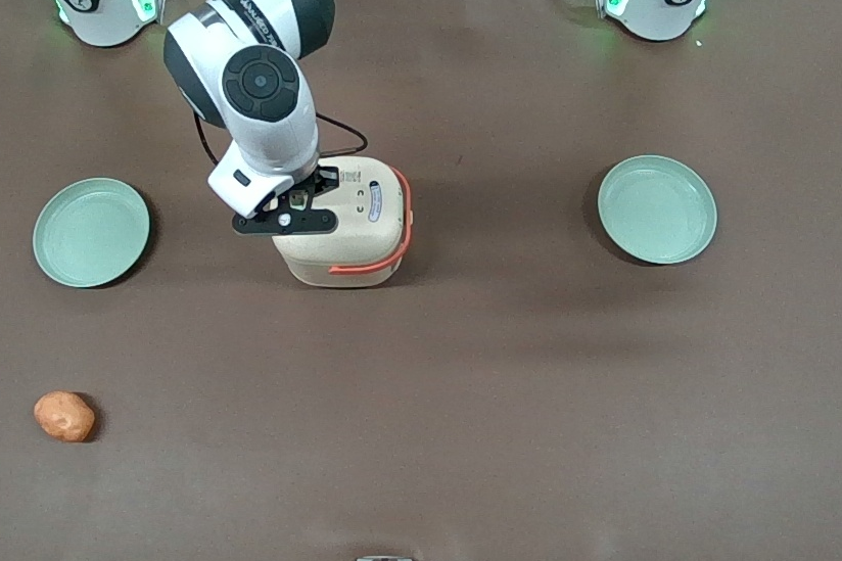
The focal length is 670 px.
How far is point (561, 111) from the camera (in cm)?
122.6
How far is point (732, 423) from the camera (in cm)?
102.7
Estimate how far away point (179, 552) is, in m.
0.981
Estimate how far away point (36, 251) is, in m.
1.133
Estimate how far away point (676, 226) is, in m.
1.136
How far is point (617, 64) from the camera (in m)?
1.263
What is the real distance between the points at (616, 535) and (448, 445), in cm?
27.1
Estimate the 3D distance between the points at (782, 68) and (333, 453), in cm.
106.8
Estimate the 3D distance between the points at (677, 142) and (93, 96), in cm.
107.3
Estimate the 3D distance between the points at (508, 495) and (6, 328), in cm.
84.0
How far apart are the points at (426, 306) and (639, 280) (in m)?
0.352
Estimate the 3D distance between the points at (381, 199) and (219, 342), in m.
0.369
